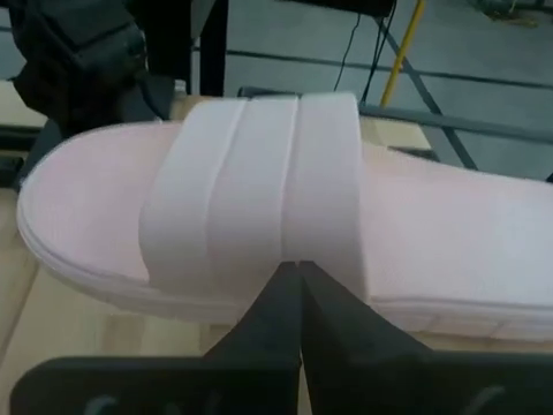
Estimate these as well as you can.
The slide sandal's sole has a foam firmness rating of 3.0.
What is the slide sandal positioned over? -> The slide sandal is over a light-coloured tabletop.
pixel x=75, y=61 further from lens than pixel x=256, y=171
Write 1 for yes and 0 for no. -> 1
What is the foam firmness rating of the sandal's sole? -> 3.0
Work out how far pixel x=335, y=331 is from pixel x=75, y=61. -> about 28.0 cm
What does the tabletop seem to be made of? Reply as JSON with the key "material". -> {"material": "wood"}
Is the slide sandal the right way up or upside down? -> right way up
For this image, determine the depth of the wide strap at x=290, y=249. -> about 11.6 cm
